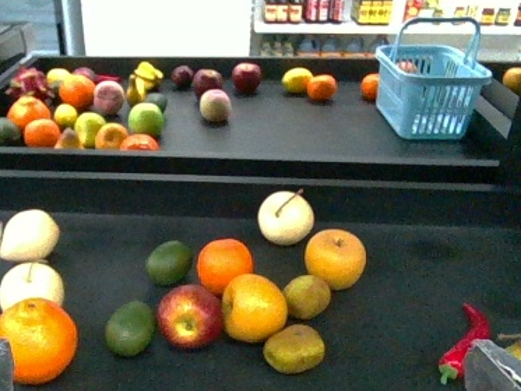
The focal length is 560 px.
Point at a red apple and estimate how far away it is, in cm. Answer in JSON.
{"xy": [189, 317], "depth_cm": 68.9}
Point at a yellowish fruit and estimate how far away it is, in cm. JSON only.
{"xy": [254, 305], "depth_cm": 68.6}
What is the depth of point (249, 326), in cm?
68.2
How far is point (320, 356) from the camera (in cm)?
66.1
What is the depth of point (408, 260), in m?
0.868
